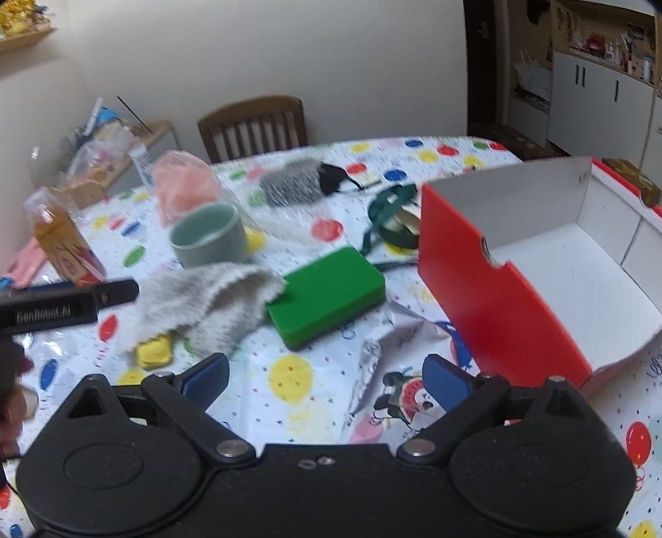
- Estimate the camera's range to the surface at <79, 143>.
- 78.3 centimeters
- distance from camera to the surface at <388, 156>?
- 54.3 centimeters
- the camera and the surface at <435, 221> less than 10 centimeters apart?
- Nope
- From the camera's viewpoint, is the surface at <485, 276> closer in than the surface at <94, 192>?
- Yep
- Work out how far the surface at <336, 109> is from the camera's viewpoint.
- 115.0 centimeters
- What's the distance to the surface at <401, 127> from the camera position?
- 121.3 centimeters
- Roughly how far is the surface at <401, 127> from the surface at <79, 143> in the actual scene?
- 125.6 centimeters
